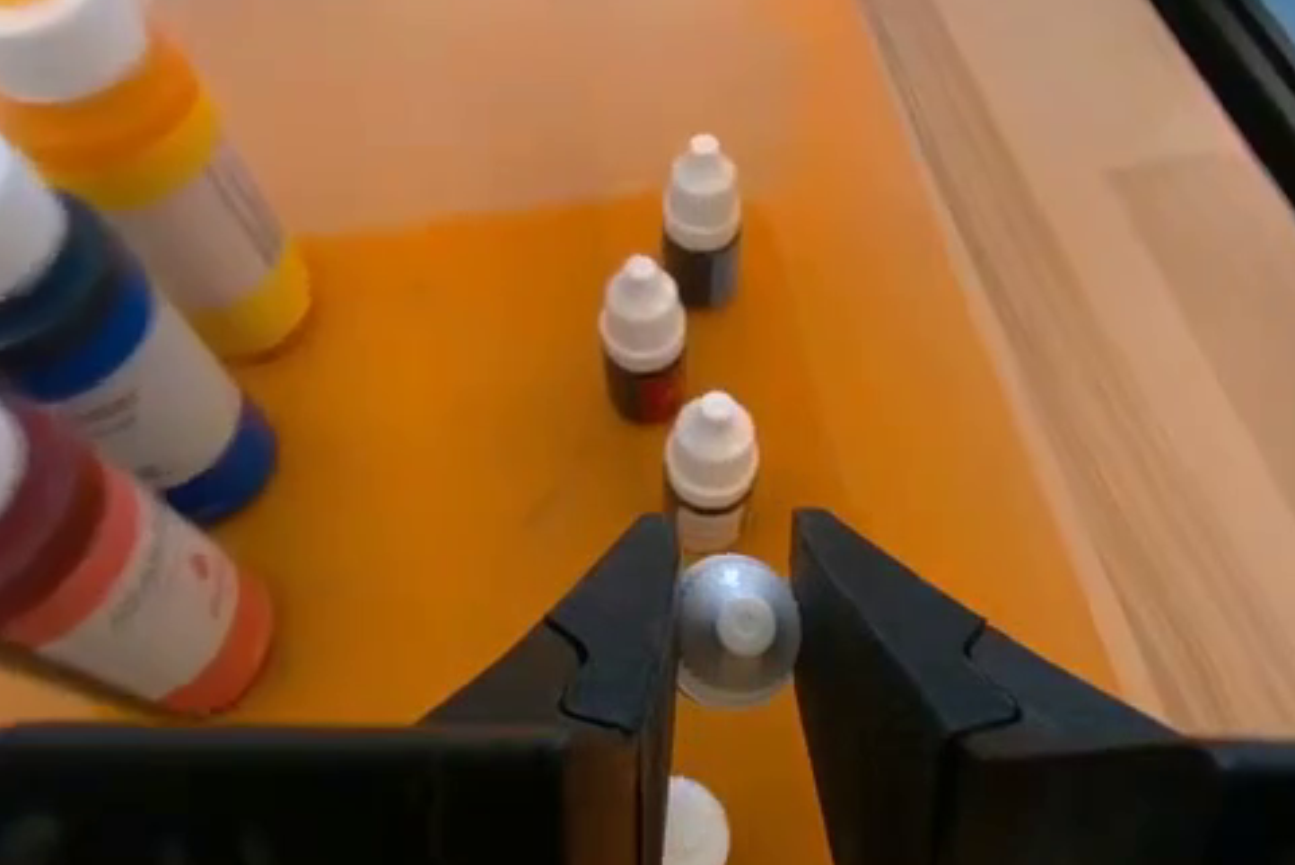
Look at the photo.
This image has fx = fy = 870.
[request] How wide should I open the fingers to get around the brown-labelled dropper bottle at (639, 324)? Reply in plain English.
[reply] About 0.018 metres across.
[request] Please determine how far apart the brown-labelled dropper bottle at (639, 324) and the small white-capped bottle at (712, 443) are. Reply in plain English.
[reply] About 0.033 metres apart.
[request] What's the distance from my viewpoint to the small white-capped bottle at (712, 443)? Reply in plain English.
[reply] That's 0.159 metres.
